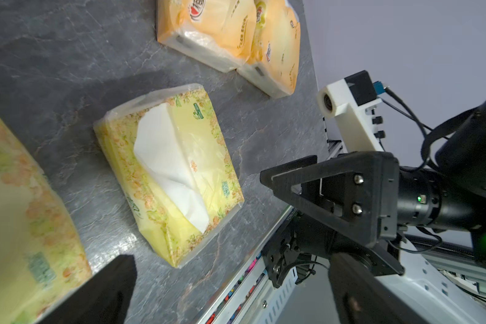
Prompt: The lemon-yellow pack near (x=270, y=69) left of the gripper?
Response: No

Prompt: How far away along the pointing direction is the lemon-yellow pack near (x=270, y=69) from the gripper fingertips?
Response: Around 227 millimetres

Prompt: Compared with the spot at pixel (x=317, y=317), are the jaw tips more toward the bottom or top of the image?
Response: Top

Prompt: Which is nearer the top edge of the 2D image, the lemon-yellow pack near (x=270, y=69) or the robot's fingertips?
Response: The lemon-yellow pack near (x=270, y=69)

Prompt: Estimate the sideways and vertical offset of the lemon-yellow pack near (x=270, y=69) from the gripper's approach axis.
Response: Right 56 millimetres, up 51 millimetres

